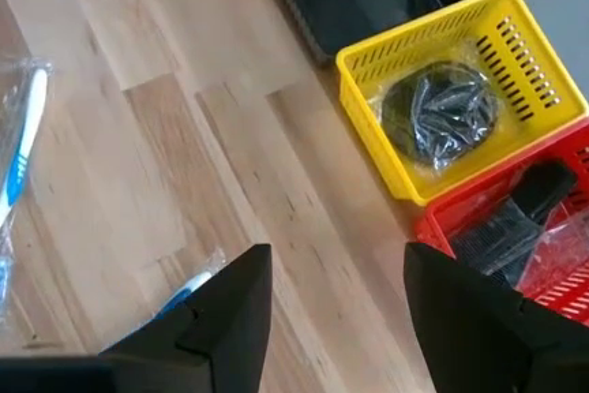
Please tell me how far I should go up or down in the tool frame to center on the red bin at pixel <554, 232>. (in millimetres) The gripper should go 90 mm down.
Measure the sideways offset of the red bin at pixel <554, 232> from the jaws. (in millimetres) 170 mm to the right, more or less.
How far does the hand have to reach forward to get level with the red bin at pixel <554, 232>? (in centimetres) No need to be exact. Around 19 cm to go.
